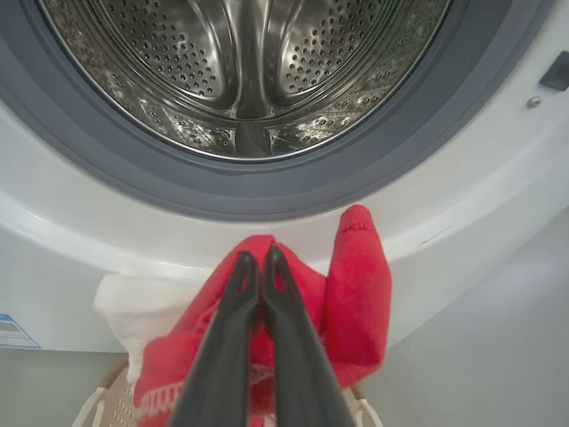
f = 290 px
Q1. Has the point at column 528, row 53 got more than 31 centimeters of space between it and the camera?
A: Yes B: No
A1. B

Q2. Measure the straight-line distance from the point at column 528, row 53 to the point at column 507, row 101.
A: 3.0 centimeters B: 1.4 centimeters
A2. A

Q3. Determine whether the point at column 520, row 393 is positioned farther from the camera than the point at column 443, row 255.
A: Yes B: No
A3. A

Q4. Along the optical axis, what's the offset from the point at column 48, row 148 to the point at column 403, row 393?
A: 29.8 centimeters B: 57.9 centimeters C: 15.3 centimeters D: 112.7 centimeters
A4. A

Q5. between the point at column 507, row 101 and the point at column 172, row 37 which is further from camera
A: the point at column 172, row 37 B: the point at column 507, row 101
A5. A

